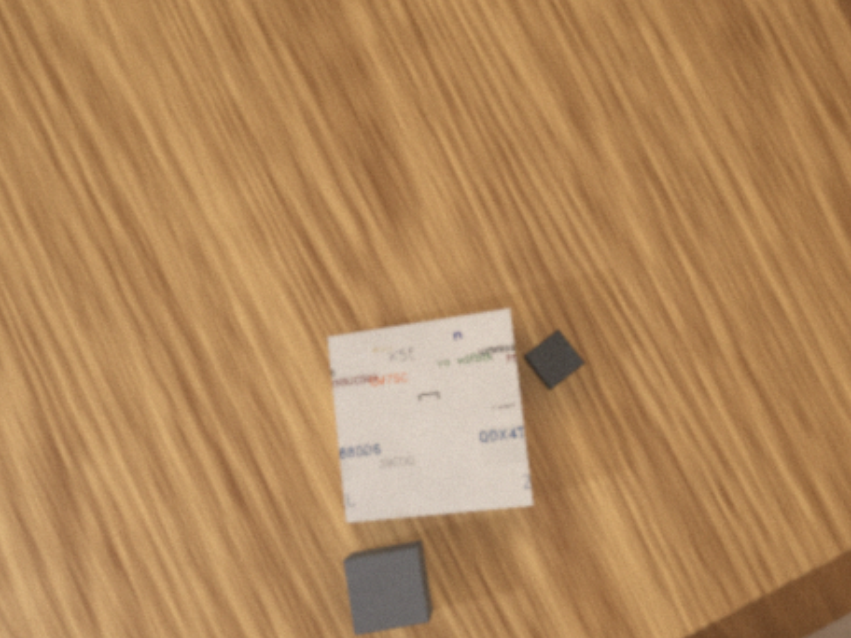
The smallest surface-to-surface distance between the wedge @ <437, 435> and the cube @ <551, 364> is 0.6 centimetres.
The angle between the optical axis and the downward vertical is 6 deg.
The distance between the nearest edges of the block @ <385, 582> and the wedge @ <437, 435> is 1.7 centimetres.
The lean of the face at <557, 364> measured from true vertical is 90 deg.
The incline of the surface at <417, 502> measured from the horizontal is 23 deg.
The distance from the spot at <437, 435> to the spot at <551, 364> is 8.6 centimetres.
